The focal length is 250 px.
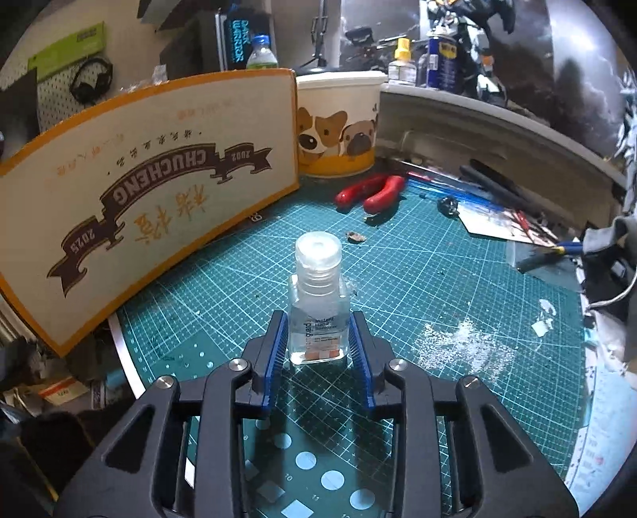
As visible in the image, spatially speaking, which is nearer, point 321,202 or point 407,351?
point 407,351

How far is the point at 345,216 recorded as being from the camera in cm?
25.5

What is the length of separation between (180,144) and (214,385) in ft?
0.579

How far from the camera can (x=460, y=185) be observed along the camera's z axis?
11.78 inches

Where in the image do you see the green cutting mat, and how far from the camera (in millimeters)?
(418, 287), 175 millimeters

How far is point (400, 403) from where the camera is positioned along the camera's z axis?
0.063 metres

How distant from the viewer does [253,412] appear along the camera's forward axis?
0.211 feet

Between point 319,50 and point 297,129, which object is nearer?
point 297,129

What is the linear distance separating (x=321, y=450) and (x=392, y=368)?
0.062 meters

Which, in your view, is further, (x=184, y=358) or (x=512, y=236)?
(x=512, y=236)

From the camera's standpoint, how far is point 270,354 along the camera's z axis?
86 mm

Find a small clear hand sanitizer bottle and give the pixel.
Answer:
(317, 311)

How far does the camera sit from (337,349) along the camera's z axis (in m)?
0.117

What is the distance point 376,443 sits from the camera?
93 mm

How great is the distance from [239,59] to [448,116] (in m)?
0.482

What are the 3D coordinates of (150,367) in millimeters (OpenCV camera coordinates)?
(-109, 73, 122)

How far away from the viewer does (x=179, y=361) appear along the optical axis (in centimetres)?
12.8

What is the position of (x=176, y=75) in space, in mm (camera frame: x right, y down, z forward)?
(-473, -610, 557)

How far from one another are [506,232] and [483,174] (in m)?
0.105
